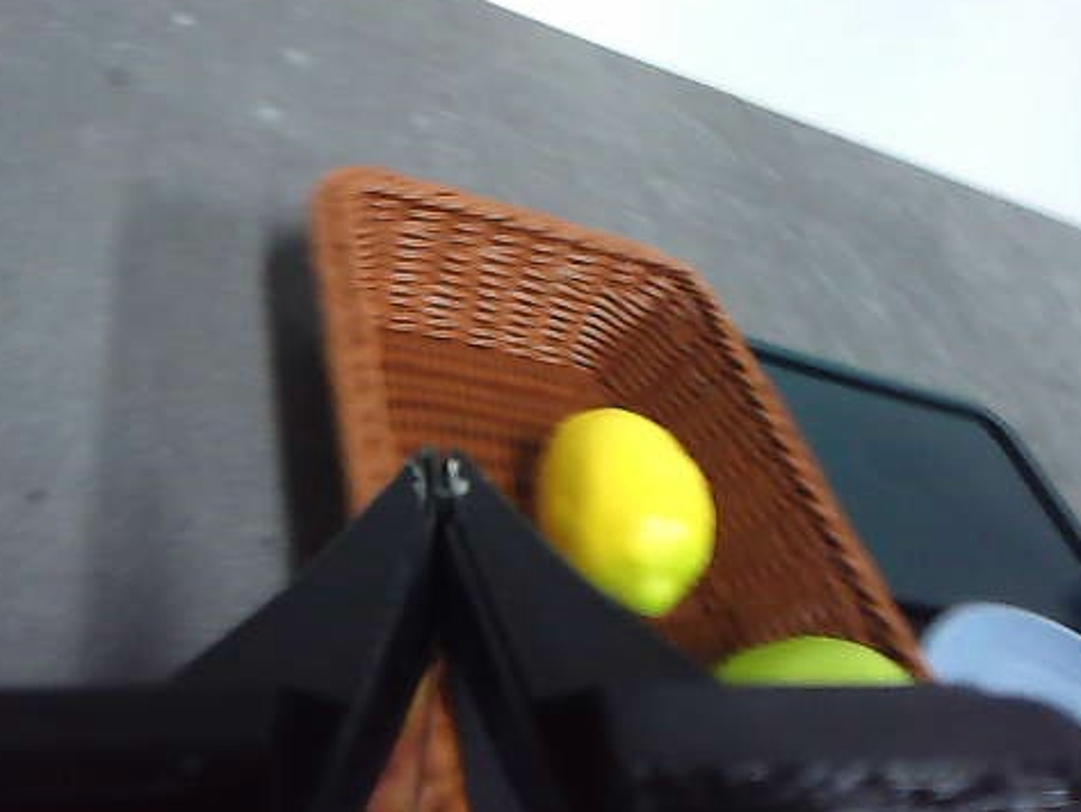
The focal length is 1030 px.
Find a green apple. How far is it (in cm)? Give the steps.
Position in the image: (810, 664)
Opposite edges: (726, 661), (890, 661)
Size in the image = 890 - 726 = 164 px
Physical size: about 4.6 cm
Depth = focal length * physical size / size in the image = 1030 * 4.6 / 164 = 28.9 cm
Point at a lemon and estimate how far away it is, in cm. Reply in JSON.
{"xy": [626, 507], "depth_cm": 33.0}
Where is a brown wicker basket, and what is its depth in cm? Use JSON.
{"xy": [477, 309], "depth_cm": 43.4}
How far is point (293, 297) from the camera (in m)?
0.42
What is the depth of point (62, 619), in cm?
28.1
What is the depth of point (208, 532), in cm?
32.2
